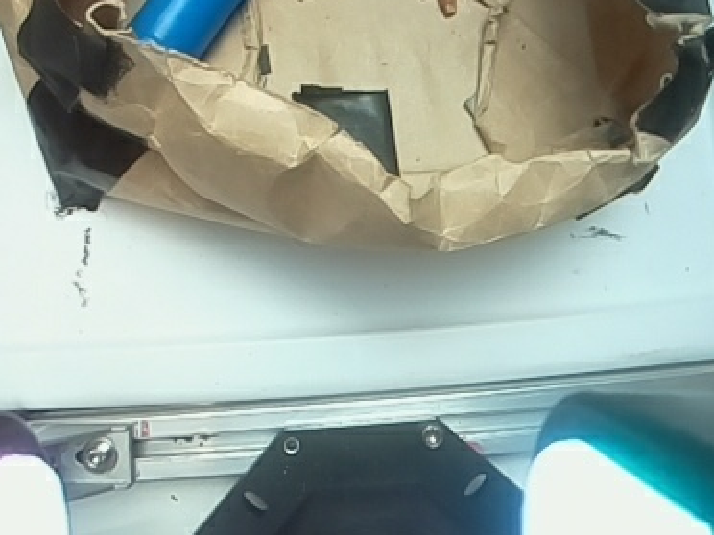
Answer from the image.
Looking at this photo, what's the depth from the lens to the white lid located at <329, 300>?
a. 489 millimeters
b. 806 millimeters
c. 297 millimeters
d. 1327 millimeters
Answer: c
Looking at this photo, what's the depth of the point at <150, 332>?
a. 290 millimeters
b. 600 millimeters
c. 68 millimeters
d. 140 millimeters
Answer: a
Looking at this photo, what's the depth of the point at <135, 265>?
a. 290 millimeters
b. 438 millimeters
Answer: a
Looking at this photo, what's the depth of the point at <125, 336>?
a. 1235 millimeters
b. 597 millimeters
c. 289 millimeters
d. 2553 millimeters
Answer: c
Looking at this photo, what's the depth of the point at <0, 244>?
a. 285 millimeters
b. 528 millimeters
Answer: a
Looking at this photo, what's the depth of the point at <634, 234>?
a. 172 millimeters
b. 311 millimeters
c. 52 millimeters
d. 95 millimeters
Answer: b
